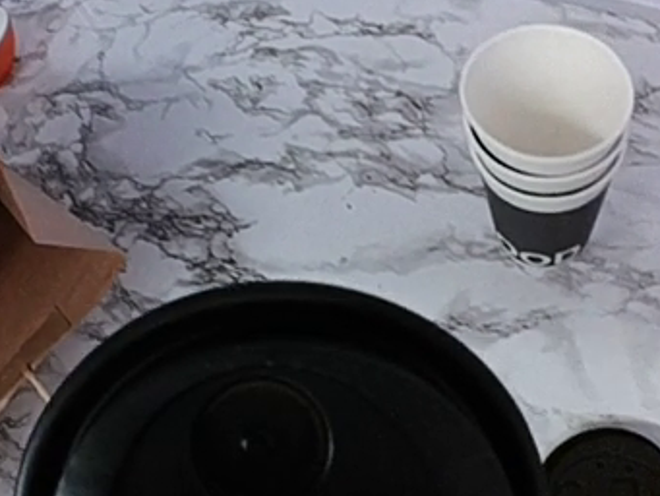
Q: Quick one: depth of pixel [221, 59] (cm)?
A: Somewhere near 58.6 centimetres.
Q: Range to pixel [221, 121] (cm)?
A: About 55.0 centimetres.
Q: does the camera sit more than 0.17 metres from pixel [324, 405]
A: no
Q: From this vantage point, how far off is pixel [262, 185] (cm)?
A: About 50.8 centimetres.
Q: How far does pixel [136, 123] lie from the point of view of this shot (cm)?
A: Pixel [136, 123] sits about 57.5 centimetres away.
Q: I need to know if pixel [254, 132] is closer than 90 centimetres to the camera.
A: yes
